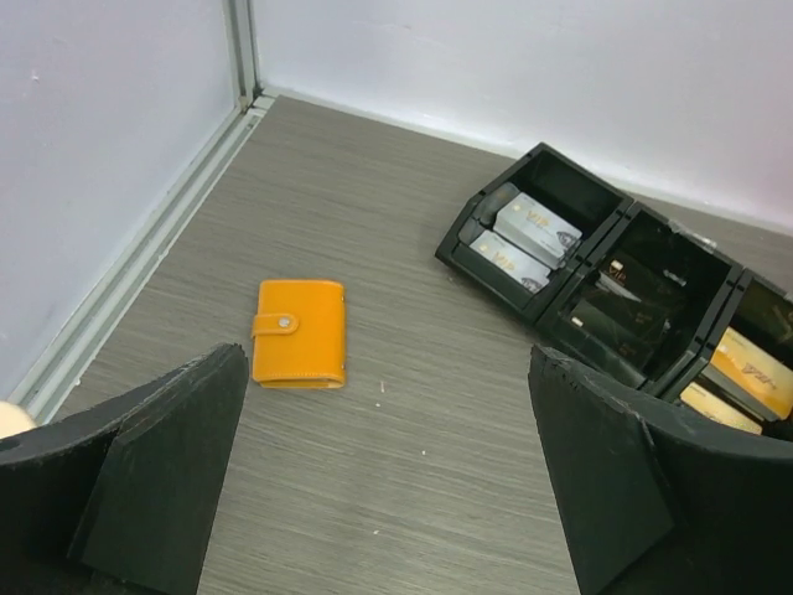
Question: Would the orange cover located at x=299, y=322 make it through a 1.2 inches-wide passage? Write 1 for yes and 0 for no.
Answer: 0

Question: The orange cover located at x=299, y=322 — depth, in inches?
Answer: 16.9 inches

